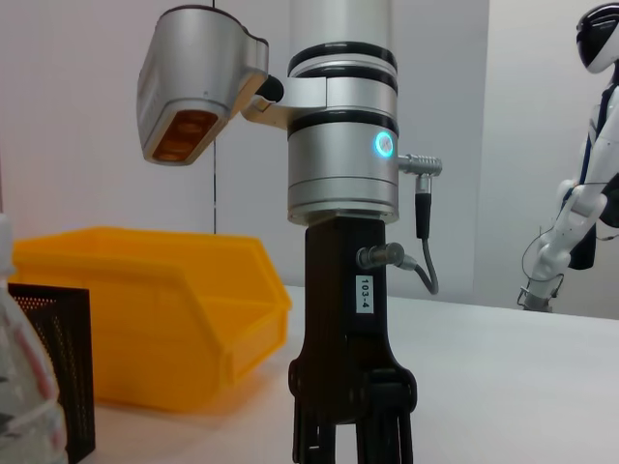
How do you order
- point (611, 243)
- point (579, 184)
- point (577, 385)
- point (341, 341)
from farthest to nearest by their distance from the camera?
point (611, 243)
point (579, 184)
point (577, 385)
point (341, 341)

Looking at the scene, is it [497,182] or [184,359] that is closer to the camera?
[184,359]

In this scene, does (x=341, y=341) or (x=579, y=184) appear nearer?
(x=341, y=341)

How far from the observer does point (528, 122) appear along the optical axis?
2260 millimetres

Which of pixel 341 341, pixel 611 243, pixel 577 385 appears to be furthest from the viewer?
pixel 611 243

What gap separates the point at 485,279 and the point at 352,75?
7.391 ft

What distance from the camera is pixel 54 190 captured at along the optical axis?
0.792 meters

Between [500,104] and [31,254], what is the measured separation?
213.1 centimetres

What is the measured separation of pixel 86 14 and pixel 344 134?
1.968 feet

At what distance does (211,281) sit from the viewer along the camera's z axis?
55.5cm

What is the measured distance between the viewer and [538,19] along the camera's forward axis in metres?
2.194

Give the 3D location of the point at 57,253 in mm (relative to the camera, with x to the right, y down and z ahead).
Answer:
(-187, 14, 451)

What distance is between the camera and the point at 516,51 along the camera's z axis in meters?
2.239

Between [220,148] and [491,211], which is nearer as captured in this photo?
[220,148]

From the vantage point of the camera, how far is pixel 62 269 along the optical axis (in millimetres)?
452

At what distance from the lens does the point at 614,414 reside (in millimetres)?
463

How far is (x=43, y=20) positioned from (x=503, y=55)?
1908 mm

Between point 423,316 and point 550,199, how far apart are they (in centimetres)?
175.6

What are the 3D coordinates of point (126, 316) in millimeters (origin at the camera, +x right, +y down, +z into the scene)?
(-132, 61, 443)

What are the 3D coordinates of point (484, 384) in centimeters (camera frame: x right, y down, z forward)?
(15.7, 13.0, 51.7)

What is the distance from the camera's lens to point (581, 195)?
1790 millimetres

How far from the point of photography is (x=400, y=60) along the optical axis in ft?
2.669

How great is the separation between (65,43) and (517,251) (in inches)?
77.76
